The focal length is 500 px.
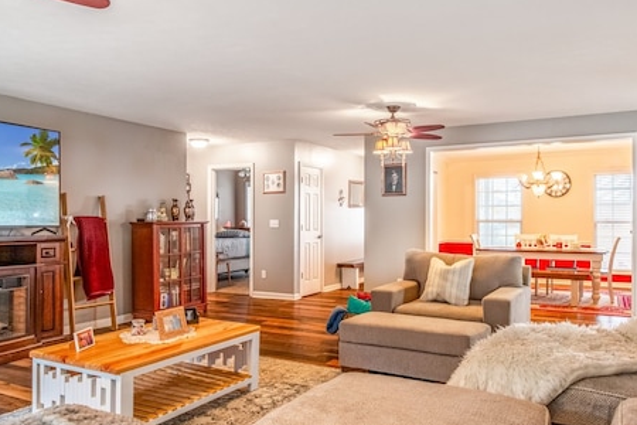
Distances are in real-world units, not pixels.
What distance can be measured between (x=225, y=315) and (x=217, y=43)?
12.4 feet

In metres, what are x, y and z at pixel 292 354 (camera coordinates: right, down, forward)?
(-0.22, 1.23, 4.40)

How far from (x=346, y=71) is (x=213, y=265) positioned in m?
4.97

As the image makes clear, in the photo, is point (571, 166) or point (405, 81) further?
point (571, 166)

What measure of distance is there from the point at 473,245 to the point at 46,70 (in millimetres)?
5550

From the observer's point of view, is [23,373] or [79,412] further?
[23,373]

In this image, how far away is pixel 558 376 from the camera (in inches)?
86.6

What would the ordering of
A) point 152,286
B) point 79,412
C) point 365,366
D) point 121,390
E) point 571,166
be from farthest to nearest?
point 571,166
point 152,286
point 365,366
point 121,390
point 79,412

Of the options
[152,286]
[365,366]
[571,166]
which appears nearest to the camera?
[365,366]

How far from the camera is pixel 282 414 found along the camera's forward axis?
5.70 feet

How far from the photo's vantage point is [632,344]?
2512 millimetres

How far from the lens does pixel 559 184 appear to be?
888cm

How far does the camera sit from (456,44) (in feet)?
10.5

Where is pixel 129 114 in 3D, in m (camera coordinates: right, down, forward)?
(-2.03, -1.07, 5.55)

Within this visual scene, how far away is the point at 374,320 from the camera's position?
3.88 m

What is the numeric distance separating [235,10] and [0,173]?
306 centimetres

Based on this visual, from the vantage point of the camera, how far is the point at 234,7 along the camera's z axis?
270cm

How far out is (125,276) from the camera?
602 centimetres

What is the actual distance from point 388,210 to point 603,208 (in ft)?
15.0

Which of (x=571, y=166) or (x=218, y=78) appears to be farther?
(x=571, y=166)

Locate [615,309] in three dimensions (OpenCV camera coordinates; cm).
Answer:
(380, 124, 624)

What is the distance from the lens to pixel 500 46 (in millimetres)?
3203

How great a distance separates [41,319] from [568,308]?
6001 mm
